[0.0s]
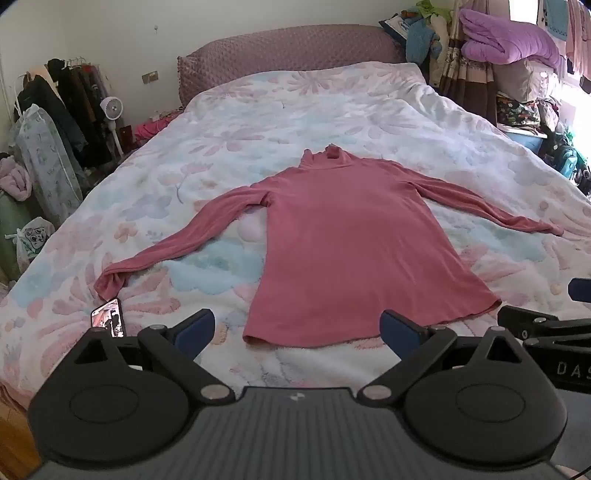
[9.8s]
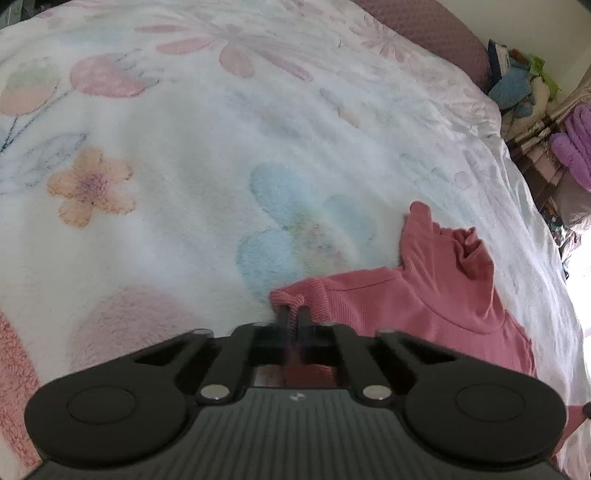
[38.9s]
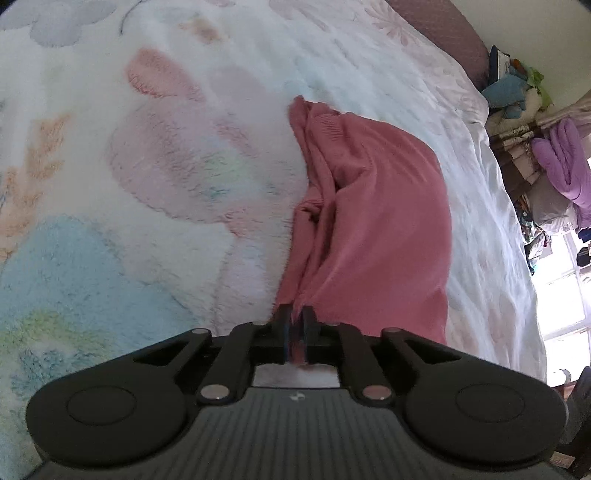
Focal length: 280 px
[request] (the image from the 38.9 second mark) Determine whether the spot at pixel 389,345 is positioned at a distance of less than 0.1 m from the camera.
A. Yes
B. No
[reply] A. Yes
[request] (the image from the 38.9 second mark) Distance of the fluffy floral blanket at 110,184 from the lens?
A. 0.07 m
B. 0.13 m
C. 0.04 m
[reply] B. 0.13 m
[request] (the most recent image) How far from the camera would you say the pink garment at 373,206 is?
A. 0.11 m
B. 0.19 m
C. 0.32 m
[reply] B. 0.19 m
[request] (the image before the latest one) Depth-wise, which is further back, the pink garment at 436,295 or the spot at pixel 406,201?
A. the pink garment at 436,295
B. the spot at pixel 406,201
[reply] B. the spot at pixel 406,201
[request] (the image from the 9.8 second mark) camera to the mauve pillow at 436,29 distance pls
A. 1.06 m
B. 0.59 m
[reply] A. 1.06 m
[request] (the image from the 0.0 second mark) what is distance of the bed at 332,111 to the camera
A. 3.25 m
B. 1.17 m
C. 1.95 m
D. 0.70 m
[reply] B. 1.17 m
